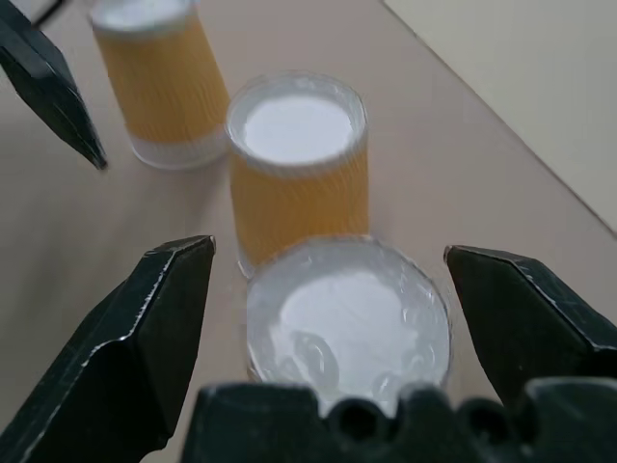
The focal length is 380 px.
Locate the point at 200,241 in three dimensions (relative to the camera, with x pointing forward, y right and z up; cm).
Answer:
(9.6, -2.6, -0.3)

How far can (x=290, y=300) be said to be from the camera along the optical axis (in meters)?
0.105

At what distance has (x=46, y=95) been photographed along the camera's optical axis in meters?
0.130

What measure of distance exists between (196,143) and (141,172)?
0.154 ft

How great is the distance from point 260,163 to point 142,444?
0.098m

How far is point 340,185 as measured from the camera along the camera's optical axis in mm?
146

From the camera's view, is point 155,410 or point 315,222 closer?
point 155,410

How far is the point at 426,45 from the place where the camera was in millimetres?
351

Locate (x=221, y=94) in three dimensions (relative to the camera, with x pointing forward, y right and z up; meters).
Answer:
(0.245, -0.052, 0.088)

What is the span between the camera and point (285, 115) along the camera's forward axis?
0.518 ft

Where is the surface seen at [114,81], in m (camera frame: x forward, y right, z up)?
(0.218, -0.108, 0.086)

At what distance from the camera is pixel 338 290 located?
0.105 metres

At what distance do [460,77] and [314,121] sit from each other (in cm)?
22.8

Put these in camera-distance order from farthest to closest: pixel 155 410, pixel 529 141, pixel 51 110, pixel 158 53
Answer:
pixel 529 141, pixel 158 53, pixel 51 110, pixel 155 410

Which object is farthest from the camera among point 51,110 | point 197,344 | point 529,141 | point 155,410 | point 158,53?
point 529,141

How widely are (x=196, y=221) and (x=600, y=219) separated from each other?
0.245 meters

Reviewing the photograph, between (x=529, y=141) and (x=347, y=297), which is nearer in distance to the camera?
(x=347, y=297)

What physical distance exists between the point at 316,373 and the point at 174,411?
0.033 metres

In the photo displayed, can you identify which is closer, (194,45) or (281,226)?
(281,226)

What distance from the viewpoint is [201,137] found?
24.6 cm

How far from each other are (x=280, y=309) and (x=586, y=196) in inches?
9.18

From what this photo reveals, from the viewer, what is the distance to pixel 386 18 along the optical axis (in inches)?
14.79

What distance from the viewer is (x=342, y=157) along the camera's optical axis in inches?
5.51
